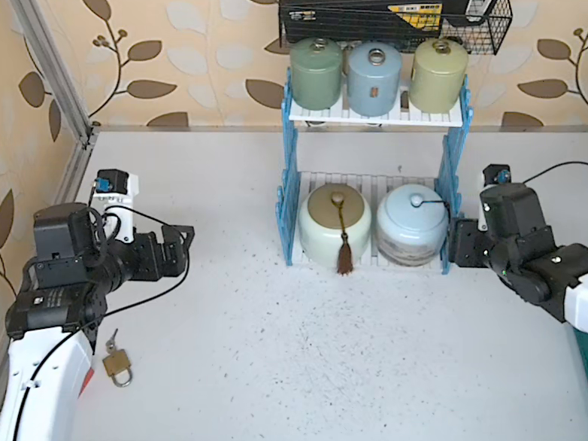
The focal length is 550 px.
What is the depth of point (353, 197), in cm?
95.9
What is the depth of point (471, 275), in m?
1.00
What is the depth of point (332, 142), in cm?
125.6
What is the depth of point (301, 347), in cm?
91.6
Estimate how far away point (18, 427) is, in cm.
45.3
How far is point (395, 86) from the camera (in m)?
0.84
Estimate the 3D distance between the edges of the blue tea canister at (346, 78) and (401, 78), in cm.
8.1
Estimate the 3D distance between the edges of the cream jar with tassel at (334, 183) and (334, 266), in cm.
14.3
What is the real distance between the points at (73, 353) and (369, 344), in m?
0.53
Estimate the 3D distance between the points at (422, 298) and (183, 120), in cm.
65.6
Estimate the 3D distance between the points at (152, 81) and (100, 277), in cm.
63.7
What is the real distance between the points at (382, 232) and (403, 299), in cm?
13.0
